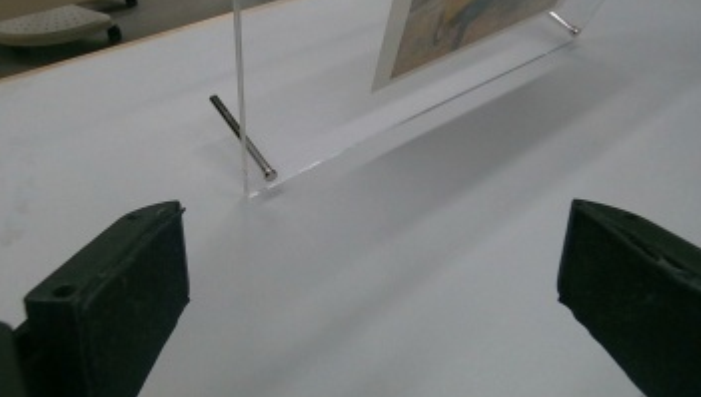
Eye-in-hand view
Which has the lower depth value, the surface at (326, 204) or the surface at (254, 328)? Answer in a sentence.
The closer one is the surface at (254, 328).
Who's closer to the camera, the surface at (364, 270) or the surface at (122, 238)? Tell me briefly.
the surface at (122, 238)
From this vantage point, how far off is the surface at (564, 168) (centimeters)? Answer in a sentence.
It's roughly 27.4 centimeters from the lens.
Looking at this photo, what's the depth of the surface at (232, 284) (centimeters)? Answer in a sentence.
Its depth is about 20.9 centimeters.
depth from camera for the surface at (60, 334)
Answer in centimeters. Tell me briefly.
Depth: 5.9 centimeters.
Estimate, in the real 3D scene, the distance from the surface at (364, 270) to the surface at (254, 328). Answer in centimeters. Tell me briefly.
About 6.0 centimeters.
